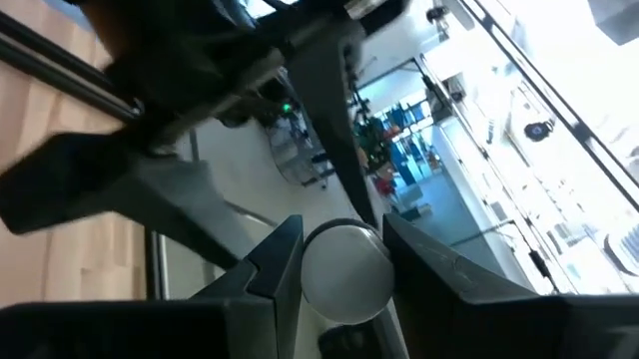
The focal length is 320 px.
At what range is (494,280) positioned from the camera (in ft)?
0.212

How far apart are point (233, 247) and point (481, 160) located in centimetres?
504.0

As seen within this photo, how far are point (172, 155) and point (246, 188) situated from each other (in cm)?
267.1

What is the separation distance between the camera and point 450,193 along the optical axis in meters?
4.502

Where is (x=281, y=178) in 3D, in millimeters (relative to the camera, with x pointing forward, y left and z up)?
(3634, 411, -1)

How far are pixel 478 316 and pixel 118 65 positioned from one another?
4.93 inches

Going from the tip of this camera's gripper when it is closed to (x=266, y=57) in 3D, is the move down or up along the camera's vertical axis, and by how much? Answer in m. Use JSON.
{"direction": "up", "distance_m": 0.061}

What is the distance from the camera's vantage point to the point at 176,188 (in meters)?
0.131

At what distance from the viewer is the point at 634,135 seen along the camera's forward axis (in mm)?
3127

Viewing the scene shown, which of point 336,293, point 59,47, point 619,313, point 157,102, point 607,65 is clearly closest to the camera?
point 619,313

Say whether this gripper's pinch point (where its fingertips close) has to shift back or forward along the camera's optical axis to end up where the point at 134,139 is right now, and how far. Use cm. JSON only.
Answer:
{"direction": "forward", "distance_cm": 1.9}

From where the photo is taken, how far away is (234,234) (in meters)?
0.146

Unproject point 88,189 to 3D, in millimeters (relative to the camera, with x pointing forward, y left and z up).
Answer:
(111, 79, -4)

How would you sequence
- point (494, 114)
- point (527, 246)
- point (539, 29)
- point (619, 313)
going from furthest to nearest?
point (494, 114) → point (527, 246) → point (539, 29) → point (619, 313)

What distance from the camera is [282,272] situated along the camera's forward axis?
2.62 inches

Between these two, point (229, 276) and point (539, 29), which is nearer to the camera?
point (229, 276)

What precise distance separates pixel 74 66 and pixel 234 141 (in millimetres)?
2479

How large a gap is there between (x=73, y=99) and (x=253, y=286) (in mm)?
643

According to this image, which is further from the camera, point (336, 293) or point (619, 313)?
point (336, 293)

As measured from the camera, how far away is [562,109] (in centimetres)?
367.8

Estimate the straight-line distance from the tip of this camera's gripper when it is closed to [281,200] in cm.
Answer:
326.6

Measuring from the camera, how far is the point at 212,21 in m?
0.110

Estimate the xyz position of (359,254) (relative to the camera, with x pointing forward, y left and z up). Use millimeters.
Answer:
(96, -12, -23)

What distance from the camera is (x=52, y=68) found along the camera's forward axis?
51.2 centimetres

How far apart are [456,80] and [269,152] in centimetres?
305.6

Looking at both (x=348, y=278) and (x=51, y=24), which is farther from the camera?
(x=51, y=24)

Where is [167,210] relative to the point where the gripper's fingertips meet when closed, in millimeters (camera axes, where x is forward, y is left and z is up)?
(12, 67, 6)
